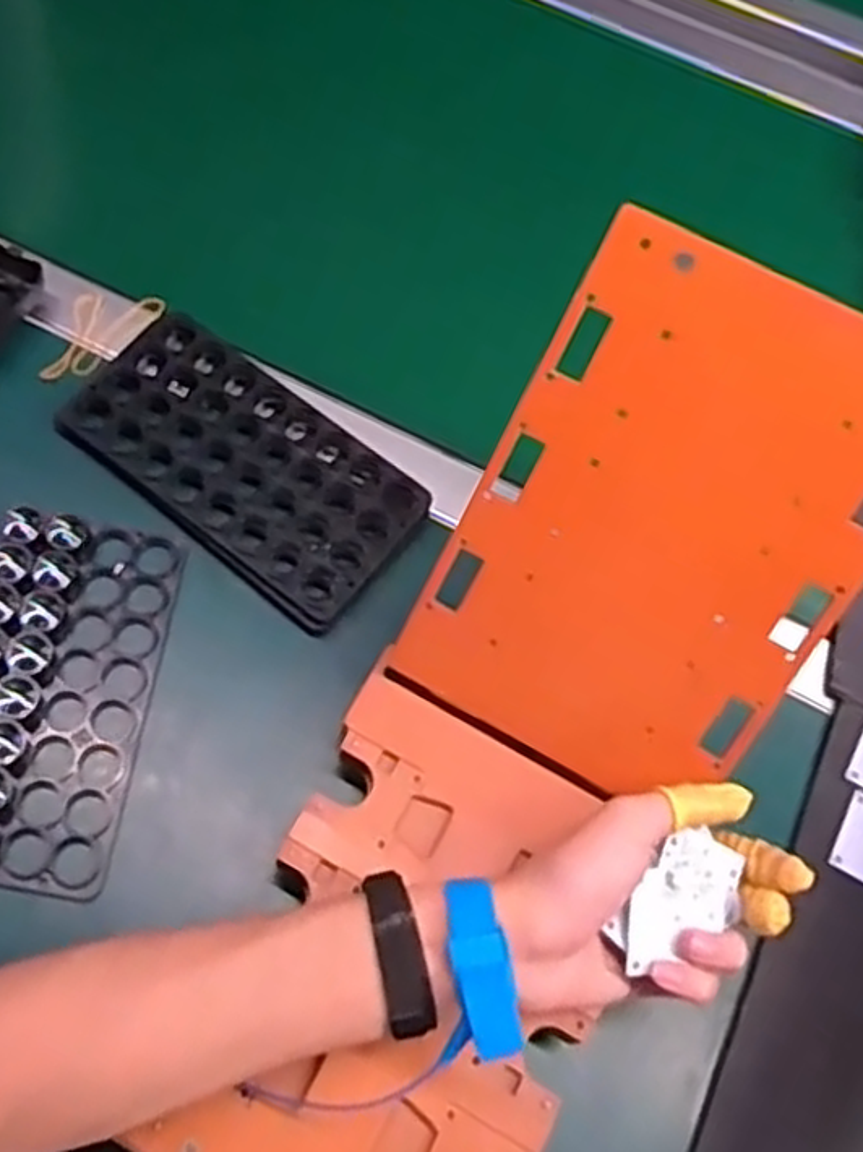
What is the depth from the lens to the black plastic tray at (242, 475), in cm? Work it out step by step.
Edge pixels: (116, 356), (382, 571)
Real size across the view ≈ 19.2 cm
Size in pixels = √((382 − 116)² + (571 − 356)²) = 342 px
Focal length ≈ 1070 px
Depth = focal length × real size ÷ size in pixels = 1070 × 19.2 ÷ 342 = 60.1 cm
